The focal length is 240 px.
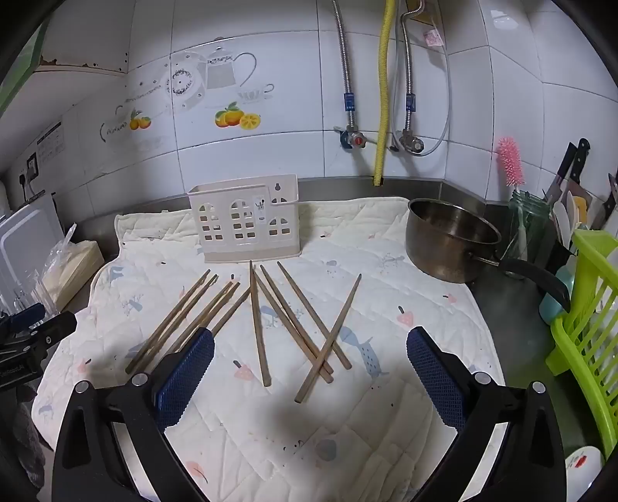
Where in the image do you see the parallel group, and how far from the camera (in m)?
(178, 323), 0.301 m

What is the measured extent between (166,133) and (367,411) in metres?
0.618

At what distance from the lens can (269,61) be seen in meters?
0.358

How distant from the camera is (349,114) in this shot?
410mm

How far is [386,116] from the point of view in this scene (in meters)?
0.423

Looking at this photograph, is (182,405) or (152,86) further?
(152,86)

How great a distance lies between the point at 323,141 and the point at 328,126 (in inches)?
1.40

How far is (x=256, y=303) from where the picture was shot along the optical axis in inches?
12.96

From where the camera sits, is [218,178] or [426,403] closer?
[426,403]

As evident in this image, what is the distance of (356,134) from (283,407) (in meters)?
0.451

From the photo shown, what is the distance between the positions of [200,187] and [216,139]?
0.418ft

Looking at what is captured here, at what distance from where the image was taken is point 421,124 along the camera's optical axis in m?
0.453

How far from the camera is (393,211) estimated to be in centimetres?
52.2

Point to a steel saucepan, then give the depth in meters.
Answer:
[452,239], 0.307 meters

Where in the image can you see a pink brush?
[509,162]

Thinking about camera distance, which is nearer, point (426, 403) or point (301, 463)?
point (301, 463)

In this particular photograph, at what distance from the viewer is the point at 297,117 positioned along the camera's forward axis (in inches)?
17.19

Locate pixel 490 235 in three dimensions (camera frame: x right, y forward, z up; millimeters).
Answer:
(348, 355, 52)

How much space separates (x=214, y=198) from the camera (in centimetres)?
36.7

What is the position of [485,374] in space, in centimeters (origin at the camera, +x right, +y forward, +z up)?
(6.4, 6.2, -4.1)

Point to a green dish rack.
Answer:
(587, 331)
